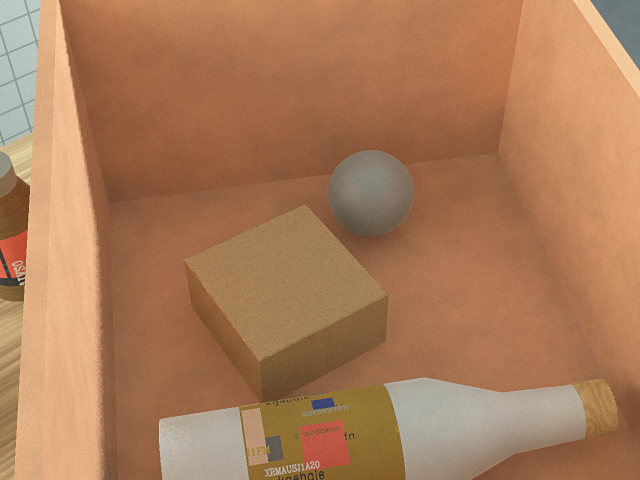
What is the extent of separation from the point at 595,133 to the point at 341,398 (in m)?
0.20

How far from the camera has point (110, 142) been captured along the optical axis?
0.61 meters

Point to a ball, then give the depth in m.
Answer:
(370, 193), 0.578 m

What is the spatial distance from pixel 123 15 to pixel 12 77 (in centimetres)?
48.0

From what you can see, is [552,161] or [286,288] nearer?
[286,288]

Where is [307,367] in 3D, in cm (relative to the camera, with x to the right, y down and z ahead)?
(-0.7, 7.2, 52.4)

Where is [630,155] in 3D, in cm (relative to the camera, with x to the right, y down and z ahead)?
(15.7, -4.3, 46.7)

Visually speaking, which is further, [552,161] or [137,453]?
[552,161]

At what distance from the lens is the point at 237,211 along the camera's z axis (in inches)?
25.03

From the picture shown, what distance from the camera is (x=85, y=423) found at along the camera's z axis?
0.41 metres

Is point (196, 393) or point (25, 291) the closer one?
point (25, 291)

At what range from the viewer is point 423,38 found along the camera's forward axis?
591mm

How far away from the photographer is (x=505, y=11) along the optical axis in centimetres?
58.7

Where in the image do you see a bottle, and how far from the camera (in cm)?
(383, 432), 44.6 cm

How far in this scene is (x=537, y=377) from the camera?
538 mm

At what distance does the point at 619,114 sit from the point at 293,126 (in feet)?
0.75

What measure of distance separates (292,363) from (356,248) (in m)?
0.12

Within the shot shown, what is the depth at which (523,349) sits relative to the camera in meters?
0.55

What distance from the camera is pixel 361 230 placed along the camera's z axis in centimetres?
59.3
